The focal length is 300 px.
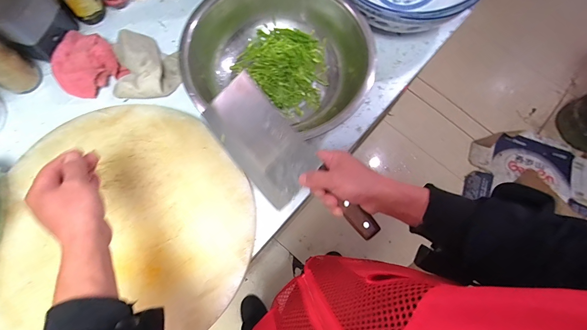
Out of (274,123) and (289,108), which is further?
(289,108)

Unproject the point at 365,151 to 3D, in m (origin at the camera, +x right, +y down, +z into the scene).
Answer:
(0.372, -0.070, 1.550)

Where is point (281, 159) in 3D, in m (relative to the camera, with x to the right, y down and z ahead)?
(-0.019, -0.008, 0.458)

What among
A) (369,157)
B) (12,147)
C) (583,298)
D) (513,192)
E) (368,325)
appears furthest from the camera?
(369,157)

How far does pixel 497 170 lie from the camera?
1.569 m

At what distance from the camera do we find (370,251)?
4.375ft

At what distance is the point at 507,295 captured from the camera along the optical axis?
239 millimetres

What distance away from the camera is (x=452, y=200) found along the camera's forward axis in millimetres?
392

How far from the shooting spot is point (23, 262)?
521 mm

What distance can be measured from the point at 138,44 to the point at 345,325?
2.151 ft

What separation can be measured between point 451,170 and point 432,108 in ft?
1.167

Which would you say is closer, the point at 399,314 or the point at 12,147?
the point at 399,314

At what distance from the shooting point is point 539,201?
1.167 ft

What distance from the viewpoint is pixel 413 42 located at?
71.5cm

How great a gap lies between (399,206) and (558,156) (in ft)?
5.771

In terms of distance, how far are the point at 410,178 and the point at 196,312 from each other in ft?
4.316

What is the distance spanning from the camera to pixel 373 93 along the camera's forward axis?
679 mm

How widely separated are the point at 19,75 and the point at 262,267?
1082 millimetres

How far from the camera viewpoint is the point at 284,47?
668mm

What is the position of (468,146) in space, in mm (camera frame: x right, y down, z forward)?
(950, -100, 1621)

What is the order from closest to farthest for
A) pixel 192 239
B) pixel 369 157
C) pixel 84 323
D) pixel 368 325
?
pixel 84 323
pixel 368 325
pixel 192 239
pixel 369 157

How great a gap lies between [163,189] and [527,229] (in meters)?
0.548
